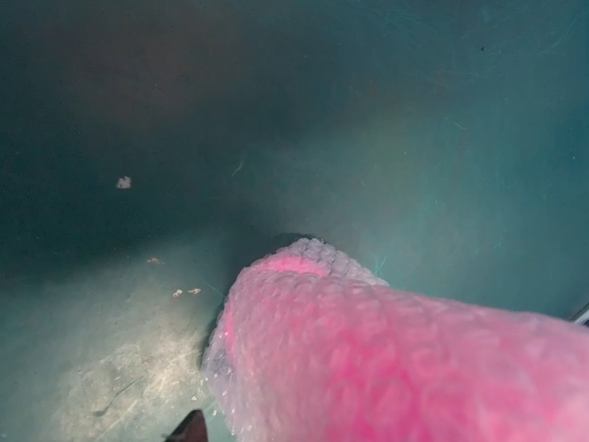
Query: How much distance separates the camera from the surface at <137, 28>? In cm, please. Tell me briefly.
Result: The depth is 16 cm.
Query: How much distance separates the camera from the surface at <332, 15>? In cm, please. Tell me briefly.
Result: The depth is 20 cm.
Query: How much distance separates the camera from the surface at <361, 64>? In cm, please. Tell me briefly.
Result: The depth is 21 cm.
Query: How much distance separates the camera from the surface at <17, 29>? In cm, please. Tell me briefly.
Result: The depth is 14 cm.
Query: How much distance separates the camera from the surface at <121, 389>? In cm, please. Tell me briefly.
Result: The depth is 17 cm.
